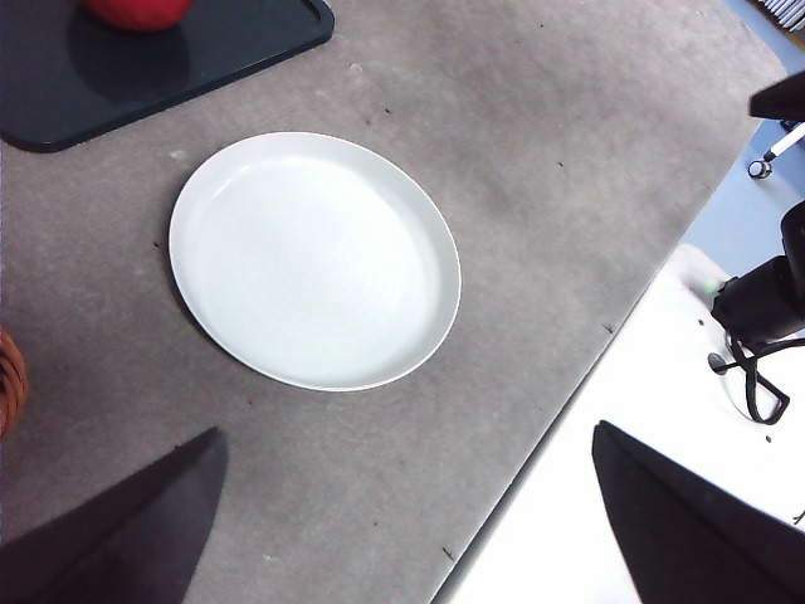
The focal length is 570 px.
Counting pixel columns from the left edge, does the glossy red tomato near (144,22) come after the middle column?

No.

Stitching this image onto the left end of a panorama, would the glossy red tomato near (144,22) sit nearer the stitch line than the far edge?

No.

